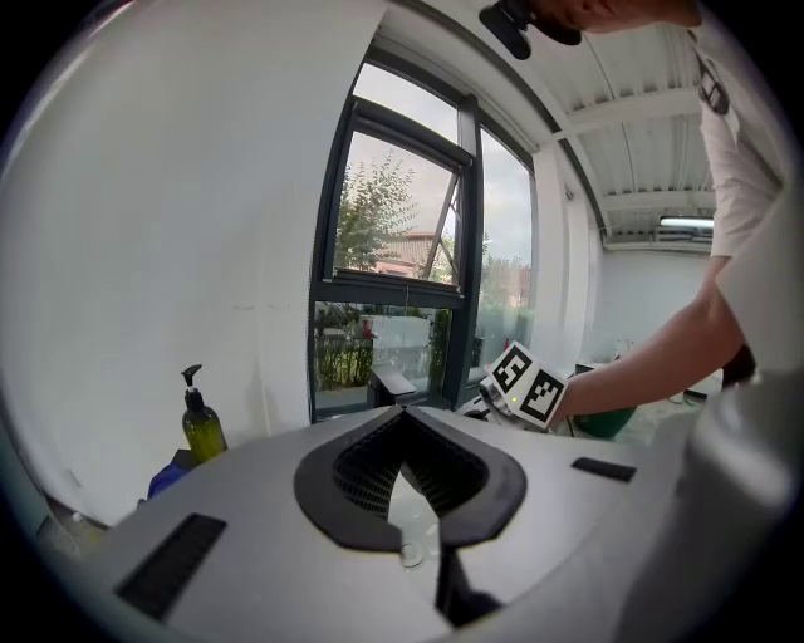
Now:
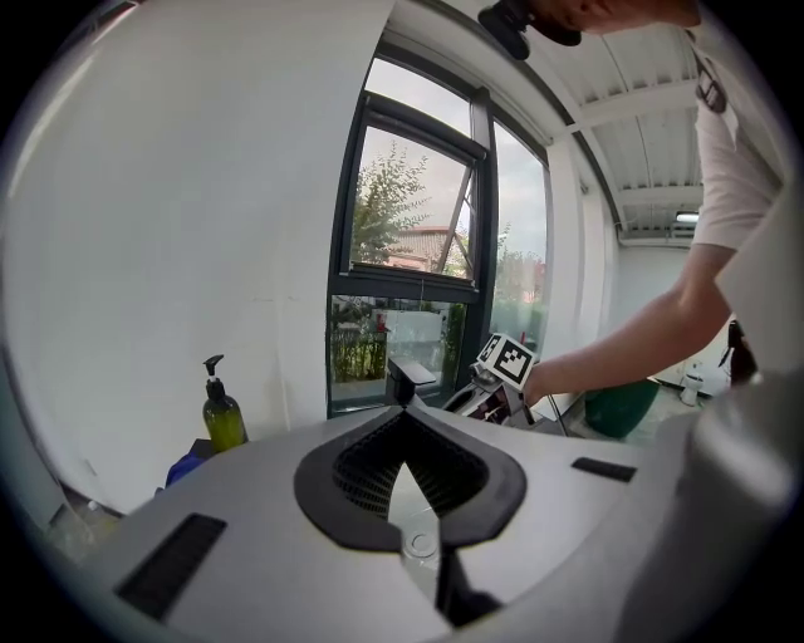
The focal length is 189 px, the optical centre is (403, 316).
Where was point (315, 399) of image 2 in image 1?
[298, 408]
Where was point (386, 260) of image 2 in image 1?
[373, 265]
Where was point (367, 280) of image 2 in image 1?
[351, 287]
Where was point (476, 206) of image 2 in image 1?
[462, 212]
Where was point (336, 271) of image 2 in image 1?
[319, 278]
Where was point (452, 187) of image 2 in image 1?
[439, 193]
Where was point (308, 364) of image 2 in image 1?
[289, 373]
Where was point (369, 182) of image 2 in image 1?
[356, 188]
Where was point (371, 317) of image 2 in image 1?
[357, 323]
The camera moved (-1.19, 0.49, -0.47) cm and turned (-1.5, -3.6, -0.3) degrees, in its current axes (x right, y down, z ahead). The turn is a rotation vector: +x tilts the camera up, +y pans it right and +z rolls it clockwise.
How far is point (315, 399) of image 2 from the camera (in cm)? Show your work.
Same point in image 1: (298, 408)
Lens distortion: too large to triangulate
Depth ≈ 40.4 cm
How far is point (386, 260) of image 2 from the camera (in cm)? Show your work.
Same point in image 1: (373, 265)
Lens distortion: small
Corrected for the turn = (373, 265) rotated by (1.5, 3.6, 0.3) degrees = (385, 260)
Parallax in x = 385 - 386 = -1 px, too small to triangulate
Depth ≈ 78.5 cm
